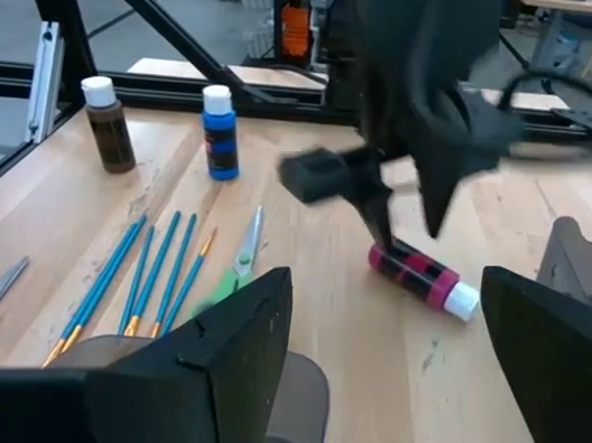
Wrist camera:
(1) If a tool sweeps the white cap at pixel 463,297 leftward in the camera image, does the white cap at pixel 463,297 get closer to the brown bottle at pixel 103,108?
Solution: yes
(2) After img = np.fliplr(img), which side of the white cap at pixel 463,297 is the blue bottle at pixel 219,115 on, left or right?
Solution: right
(3) Shove the brown bottle at pixel 103,108 toward the blue bottle at pixel 219,115: does it go right or left in this picture?
Solution: right
(4) If each object's y is its pixel distance from the top edge of the image, which is nearer zero, the blue bottle at pixel 219,115 or the white cap at pixel 463,297?
Solution: the blue bottle
